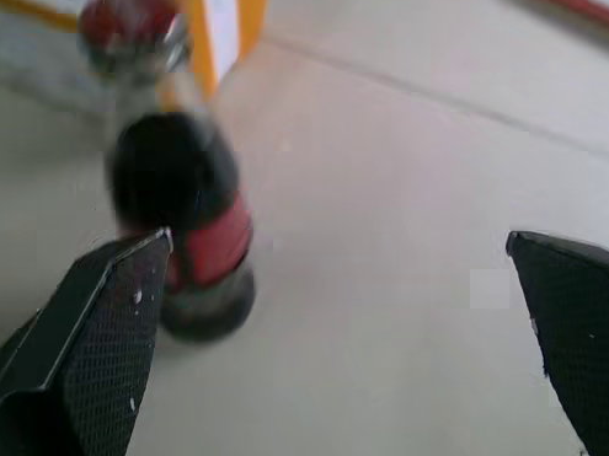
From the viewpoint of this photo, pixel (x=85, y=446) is 6 cm away.
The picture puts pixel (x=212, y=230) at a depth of 17 cm.
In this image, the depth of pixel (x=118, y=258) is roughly 8 cm.
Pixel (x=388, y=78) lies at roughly 39 cm from the camera.
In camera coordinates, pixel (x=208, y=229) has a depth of 17 cm.
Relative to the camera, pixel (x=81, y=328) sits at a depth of 6 cm.
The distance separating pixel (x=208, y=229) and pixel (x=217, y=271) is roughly 3 cm.
